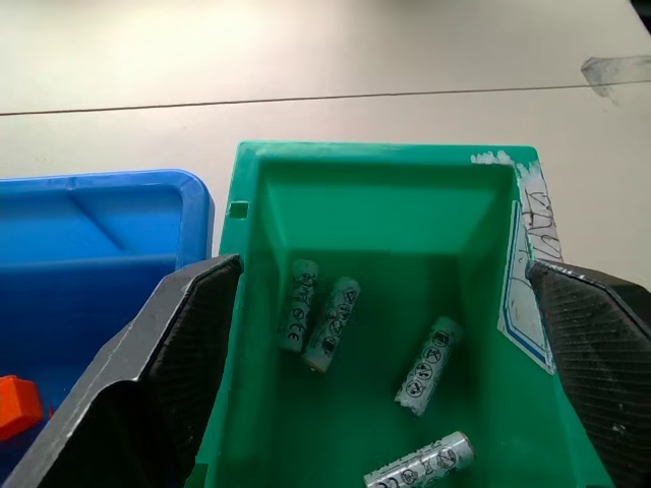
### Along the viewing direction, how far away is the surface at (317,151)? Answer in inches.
about 6.4 inches

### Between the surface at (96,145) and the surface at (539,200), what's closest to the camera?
the surface at (539,200)

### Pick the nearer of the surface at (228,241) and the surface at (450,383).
the surface at (228,241)

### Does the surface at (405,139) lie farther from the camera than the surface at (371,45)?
no

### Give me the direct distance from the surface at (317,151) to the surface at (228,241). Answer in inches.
about 2.0 inches

